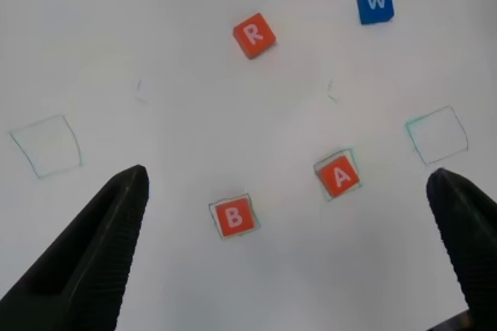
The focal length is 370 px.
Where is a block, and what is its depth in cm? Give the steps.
Position in the image: (254, 34)
Edge pixels: (244, 20), (263, 51)
Size in the image = sqrt((263 - 244)**2 + (51 - 20)**2) = 36 px
Actual size ~ 3.2 cm
Distance = focal length * actual size / size in the image = 370 * 3.2 / 36 = 32.9 cm
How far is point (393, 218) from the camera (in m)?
0.379
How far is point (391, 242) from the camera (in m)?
0.379
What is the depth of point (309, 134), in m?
0.368
